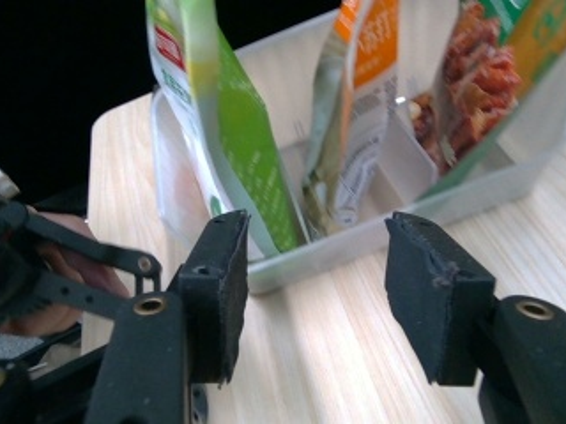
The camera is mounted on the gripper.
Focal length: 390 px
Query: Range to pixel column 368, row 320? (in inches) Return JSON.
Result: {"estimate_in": 9.3}
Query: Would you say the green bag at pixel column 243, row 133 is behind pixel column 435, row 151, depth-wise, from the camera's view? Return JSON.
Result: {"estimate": false}
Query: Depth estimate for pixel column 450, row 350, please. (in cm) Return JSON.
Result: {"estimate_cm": 7.4}
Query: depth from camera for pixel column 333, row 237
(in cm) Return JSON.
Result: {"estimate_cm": 21.5}
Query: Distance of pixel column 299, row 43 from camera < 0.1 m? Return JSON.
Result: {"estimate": false}
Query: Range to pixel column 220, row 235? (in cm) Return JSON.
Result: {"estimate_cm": 8.7}
